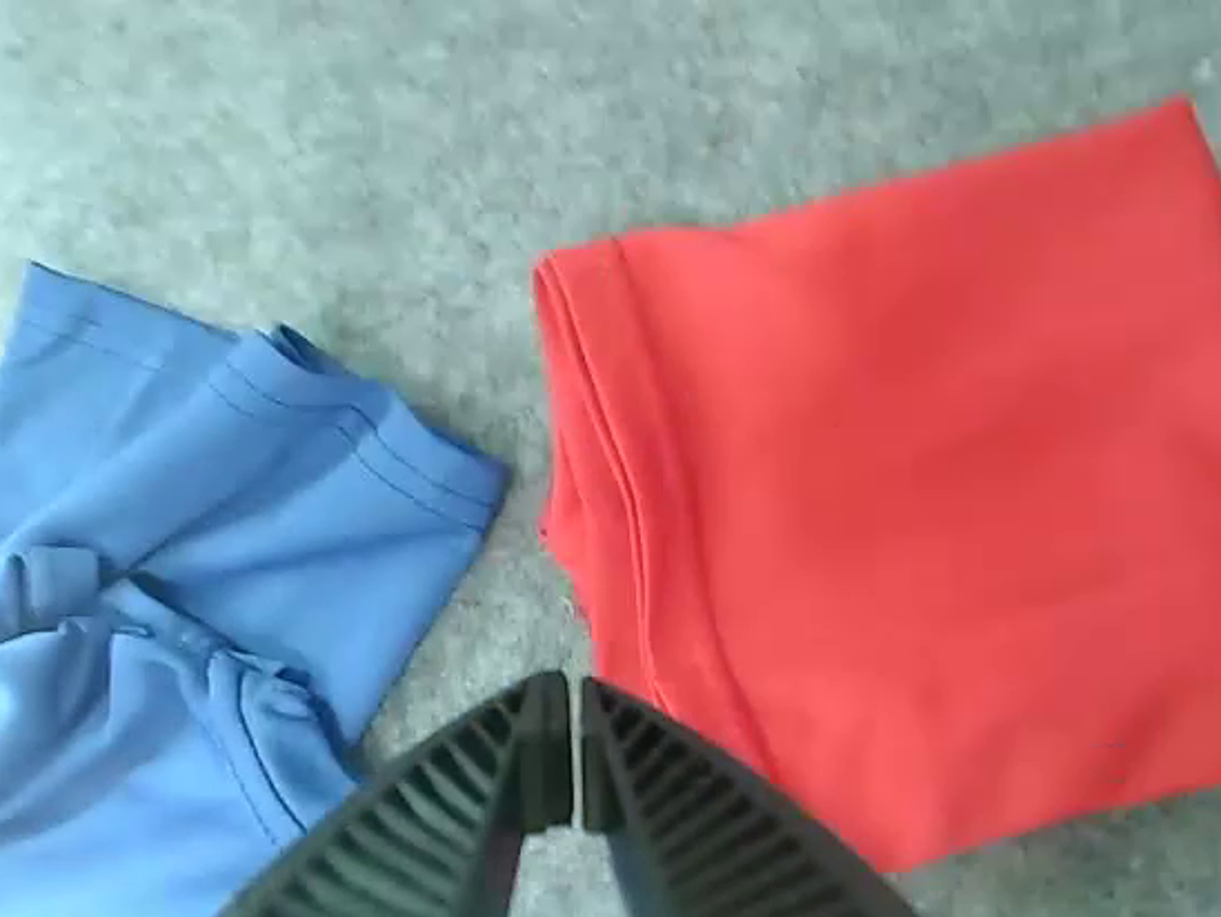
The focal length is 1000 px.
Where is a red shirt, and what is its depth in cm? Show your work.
Location: (917, 468)
Edge pixels: (859, 191), (1018, 830)
Span in pixels = √((1018 - 859)² + (830 - 191)²) = 658 px
Physical span ≈ 15.0 cm
Depth = focal length × physical span / span in pixels = 1000 × 15.0 / 658 = 22.8 cm
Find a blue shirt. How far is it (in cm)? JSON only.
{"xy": [163, 577], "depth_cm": 27.7}
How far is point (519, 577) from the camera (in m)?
0.270
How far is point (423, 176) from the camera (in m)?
0.293
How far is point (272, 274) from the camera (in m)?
0.297
